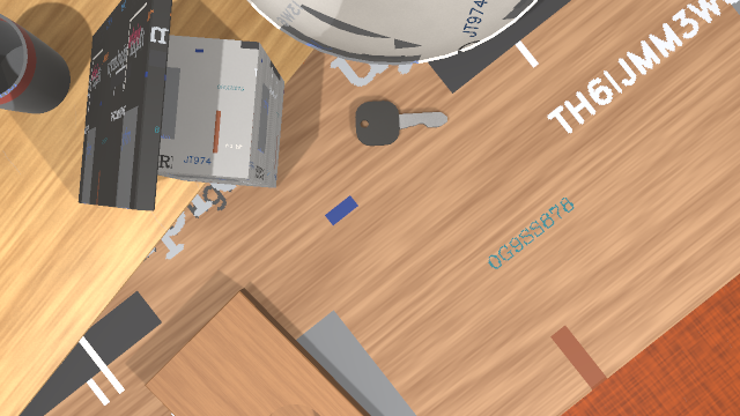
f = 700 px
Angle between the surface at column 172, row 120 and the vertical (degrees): 90
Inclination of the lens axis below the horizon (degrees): 89
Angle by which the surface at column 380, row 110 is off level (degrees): 0
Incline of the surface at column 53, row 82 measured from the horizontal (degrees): 86
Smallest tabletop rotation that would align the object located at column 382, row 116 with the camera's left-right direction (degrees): 3
